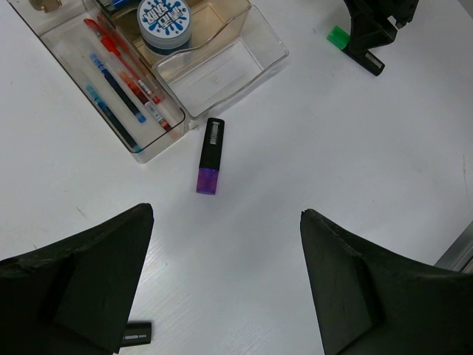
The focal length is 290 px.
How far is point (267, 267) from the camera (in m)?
0.391
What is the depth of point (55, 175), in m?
0.360
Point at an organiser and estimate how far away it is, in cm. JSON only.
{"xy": [148, 95], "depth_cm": 39.2}
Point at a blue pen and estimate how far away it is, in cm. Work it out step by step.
Position in the image: (92, 55)
Edge pixels: (90, 53), (143, 122)
Span in pixels = sqrt((143 - 90)**2 + (122 - 53)**2) = 87 px
True span ~ 12.1 cm
Distance from the camera = focal length * true span / span in pixels = 290 * 12.1 / 87 = 40.3 cm
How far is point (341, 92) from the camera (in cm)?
45.6
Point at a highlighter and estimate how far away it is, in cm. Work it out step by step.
Position in the image: (209, 166)
Edge pixels: (205, 194), (216, 118)
Span in pixels = sqrt((216 - 205)**2 + (194 - 118)**2) = 77 px
True span ~ 10.6 cm
Distance from the camera = focal length * true span / span in pixels = 290 * 10.6 / 77 = 39.9 cm
